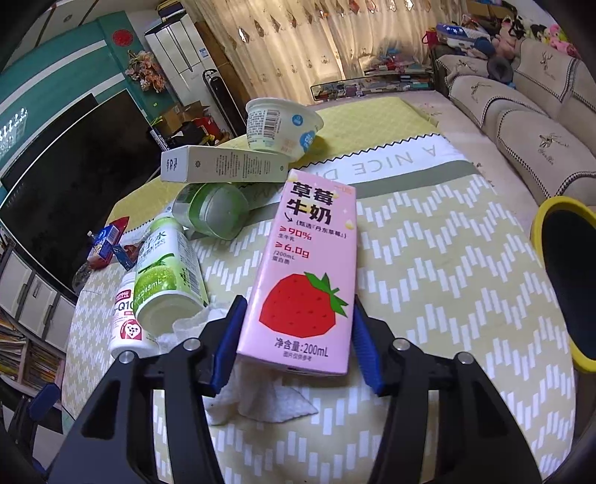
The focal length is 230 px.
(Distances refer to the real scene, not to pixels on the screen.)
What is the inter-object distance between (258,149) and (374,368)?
0.720 feet

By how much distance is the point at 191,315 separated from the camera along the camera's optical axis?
14.8 cm

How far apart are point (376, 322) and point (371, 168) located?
0.164 m

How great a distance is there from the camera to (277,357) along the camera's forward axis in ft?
0.290

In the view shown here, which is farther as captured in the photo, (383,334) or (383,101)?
(383,101)

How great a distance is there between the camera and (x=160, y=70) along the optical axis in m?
1.526

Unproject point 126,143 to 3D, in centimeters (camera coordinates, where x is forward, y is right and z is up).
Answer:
(136.1, -139.5, 84.6)

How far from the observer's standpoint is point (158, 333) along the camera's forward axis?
144 mm

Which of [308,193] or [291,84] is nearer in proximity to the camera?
[308,193]

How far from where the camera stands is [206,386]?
0.201 feet

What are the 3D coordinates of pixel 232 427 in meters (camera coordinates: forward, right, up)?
(0.110, -0.041, -0.119)

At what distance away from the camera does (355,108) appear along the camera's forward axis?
0.273 m

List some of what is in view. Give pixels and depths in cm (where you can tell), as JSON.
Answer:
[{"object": "yogurt cup", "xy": [283, 124], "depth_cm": 21.3}, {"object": "bin", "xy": [558, 275]}, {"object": "long white box", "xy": [223, 164], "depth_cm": 18.5}, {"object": "crumpled white cloth", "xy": [257, 398], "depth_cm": 11.5}, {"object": "green jar", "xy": [212, 210], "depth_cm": 19.5}, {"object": "pink strawberry milk carton", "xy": [305, 268], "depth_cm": 11.6}]

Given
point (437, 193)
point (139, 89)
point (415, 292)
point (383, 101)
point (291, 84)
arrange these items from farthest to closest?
1. point (291, 84)
2. point (139, 89)
3. point (383, 101)
4. point (437, 193)
5. point (415, 292)

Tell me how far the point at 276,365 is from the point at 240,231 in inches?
5.97

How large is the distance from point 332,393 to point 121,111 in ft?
7.194

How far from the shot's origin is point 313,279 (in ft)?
0.371

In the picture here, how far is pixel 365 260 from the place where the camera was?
155 mm
